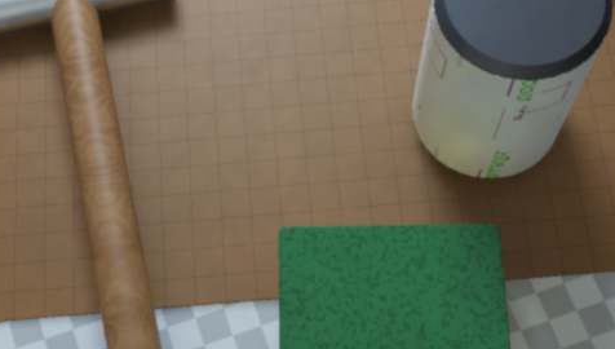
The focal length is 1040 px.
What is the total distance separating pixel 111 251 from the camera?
48.3 cm

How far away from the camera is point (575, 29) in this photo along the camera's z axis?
0.43m

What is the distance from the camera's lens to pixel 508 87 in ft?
1.43

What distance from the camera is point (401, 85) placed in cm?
54.6

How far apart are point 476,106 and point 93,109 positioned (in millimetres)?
188

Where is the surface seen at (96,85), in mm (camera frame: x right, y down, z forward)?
(-106, -44, 520)

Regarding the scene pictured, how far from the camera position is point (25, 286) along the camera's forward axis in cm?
50.3

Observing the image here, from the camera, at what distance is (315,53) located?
0.55m

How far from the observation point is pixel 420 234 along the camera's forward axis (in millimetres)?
473

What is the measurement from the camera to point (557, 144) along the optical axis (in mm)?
532

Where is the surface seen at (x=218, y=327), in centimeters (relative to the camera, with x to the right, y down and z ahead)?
(-4.2, 7.4, 49.7)

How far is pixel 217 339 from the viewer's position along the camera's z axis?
49.4cm

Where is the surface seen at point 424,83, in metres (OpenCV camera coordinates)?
(0.054, -0.042, 0.488)
